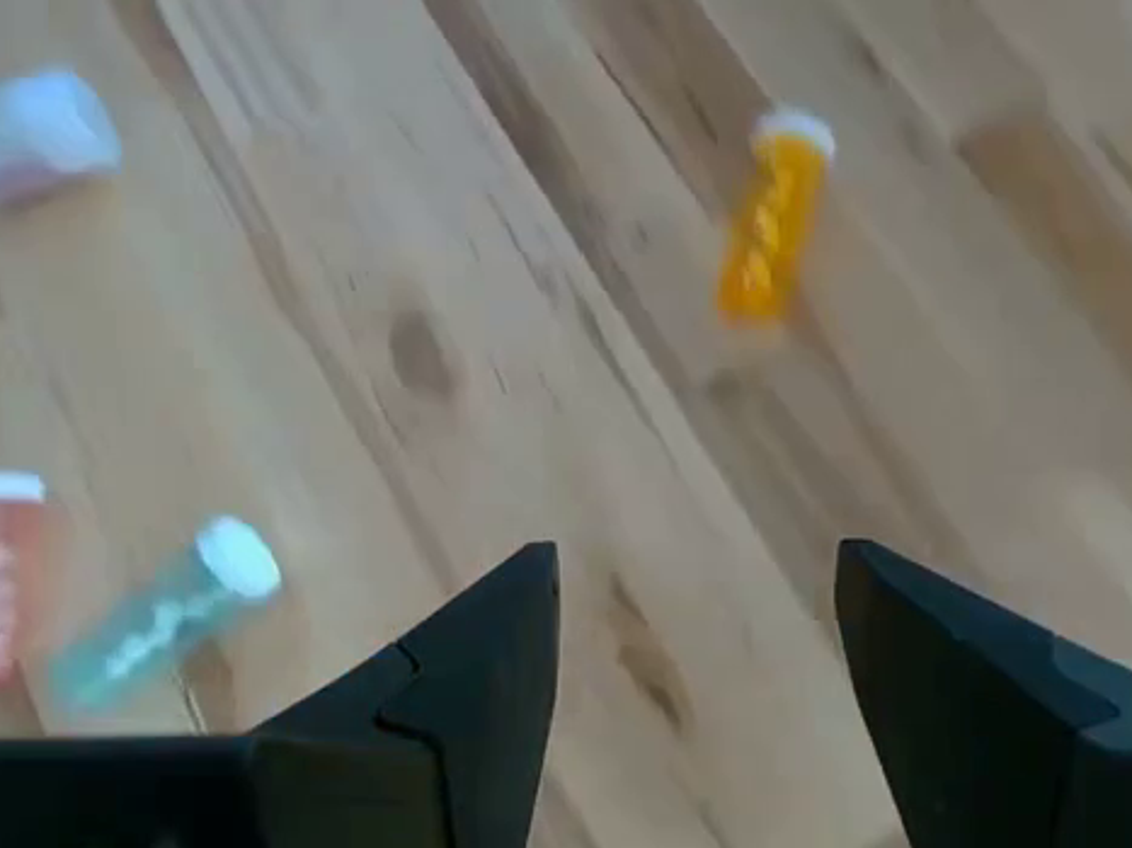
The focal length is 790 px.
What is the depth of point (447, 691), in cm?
6.5
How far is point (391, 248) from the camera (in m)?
0.27
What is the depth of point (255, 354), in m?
0.27
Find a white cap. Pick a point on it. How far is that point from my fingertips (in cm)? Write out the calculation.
Where the fingertips would meet: pixel (713, 573), depth ≈ 10.9 cm
White cap: pixel (229, 546), depth ≈ 23.7 cm
Forward = object depth - fingertip depth = 23.7 - 10.9 = 12.8 cm
Right of the fingertips ≈ -13.4 cm
Down from the fingertips ≈ 1.4 cm
Straight-line distance = √(forward² + right² + down²) = √(12.8² + (-13.4)² + 1.4²) = 18.6 cm
